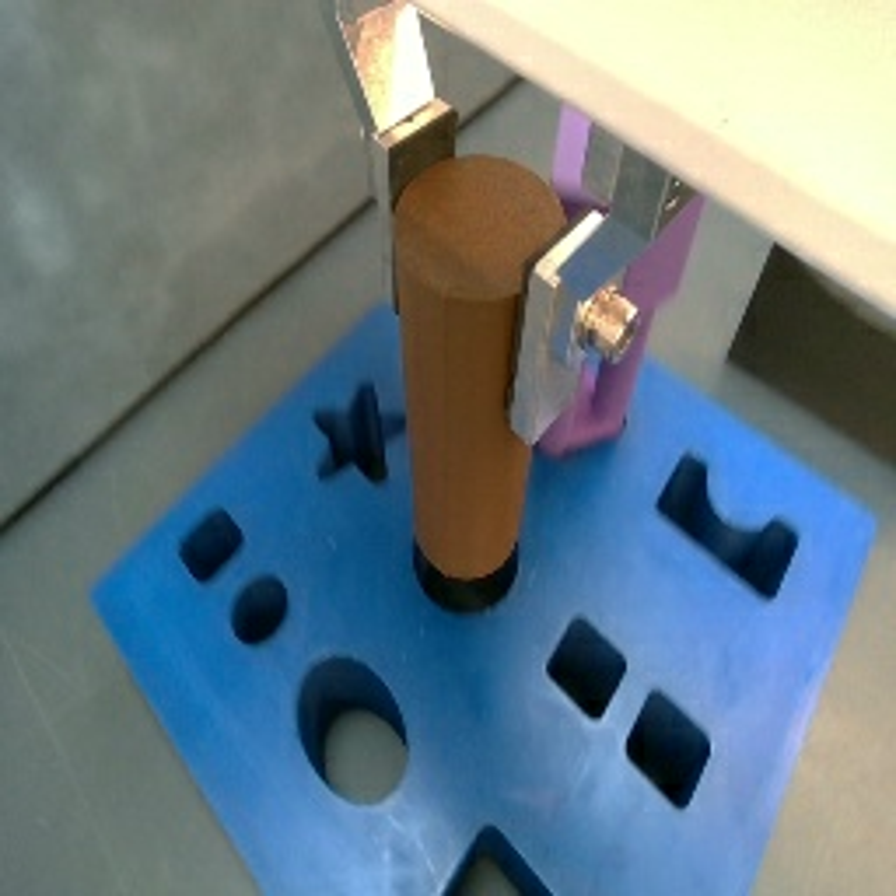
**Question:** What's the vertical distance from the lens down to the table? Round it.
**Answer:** 24 centimetres

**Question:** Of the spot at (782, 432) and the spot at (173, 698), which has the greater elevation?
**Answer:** The spot at (173, 698)

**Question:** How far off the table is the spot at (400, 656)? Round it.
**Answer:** 5 centimetres

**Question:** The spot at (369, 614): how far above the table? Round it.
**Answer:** 5 centimetres

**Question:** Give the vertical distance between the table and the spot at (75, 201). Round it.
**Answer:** 7 centimetres

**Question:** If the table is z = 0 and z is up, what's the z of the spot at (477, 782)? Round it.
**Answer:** 5 centimetres

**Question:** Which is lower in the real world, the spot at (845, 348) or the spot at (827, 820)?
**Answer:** The spot at (827, 820)

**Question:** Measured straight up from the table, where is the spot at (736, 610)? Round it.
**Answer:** 5 centimetres

